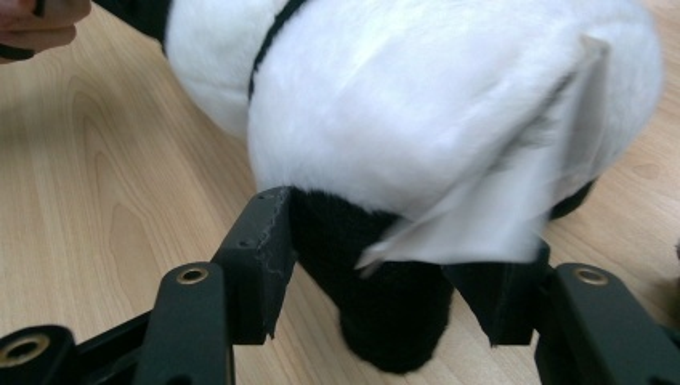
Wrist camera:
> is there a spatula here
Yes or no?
no
> Find a panda and give the pixel.
(393, 305)
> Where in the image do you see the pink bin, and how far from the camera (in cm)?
no pink bin in this image
> is pixel (626, 291) closer than 10 cm to the camera
Yes or no?
yes
> How far apart, point to point, are pixel (265, 225) and pixel (568, 307)? (Unit: cm) Round it.
~6 cm
